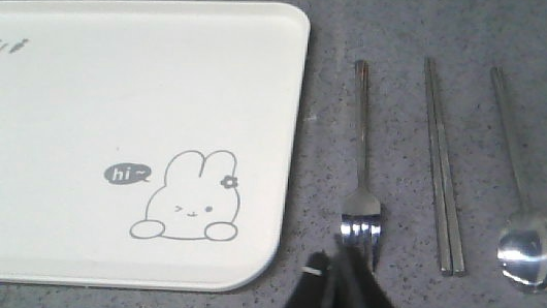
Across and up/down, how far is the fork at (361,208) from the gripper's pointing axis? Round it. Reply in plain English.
The alignment correction needed for the fork at (361,208) in the end effector's frame is 2 cm right and 8 cm down.

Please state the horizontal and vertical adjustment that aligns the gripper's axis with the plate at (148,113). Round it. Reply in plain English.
To center the plate at (148,113) on the tool axis, the gripper moves 14 cm left and 4 cm down.

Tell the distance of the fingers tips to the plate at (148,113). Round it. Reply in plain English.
The distance separating the plate from the fingertips is 31 cm.

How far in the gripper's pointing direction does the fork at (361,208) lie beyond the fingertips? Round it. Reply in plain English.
Measured along the approach axis, the fingertips are short of the fork at (361,208) by 19 cm.

